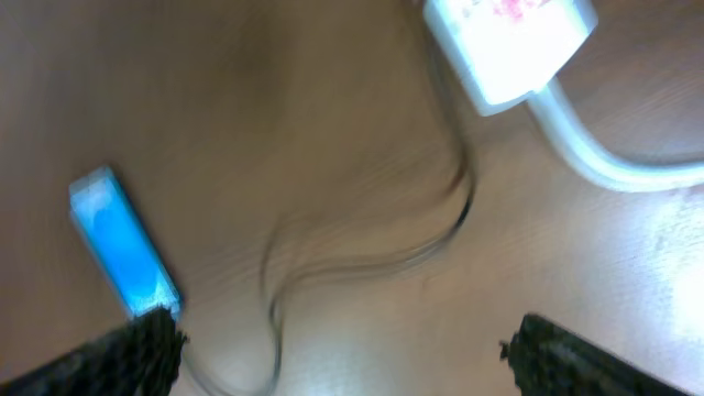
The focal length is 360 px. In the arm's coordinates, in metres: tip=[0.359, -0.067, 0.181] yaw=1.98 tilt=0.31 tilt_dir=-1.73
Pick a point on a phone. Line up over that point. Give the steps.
Phone: pixel (108, 226)
Spot straight below the gripper: (416, 180)
Gap right in the image ≈ -0.314 m
Gap up in the image ≈ -0.068 m
Image right, in the arm's axes = (cos(yaw), sin(yaw)) = (cos(1.98), sin(1.98)) = (-0.398, 0.917)
Image up, in the arm's axes = (-sin(yaw), cos(yaw)) = (-0.917, -0.398)
Move = gap right * image right + gap up * image up = -0.314 * (-0.398, 0.917) + (-0.068) * (-0.917, -0.398) = (0.187, -0.261) m
New position = tip + move = (0.359, -0.067) + (0.187, -0.261) = (0.546, -0.328) m
Length of the move = sqrt(0.187^2 + (-0.261)^2) = 0.321 m
Lined up to begin with (within 0.02 m)? 0.321 >= 0.02, so no
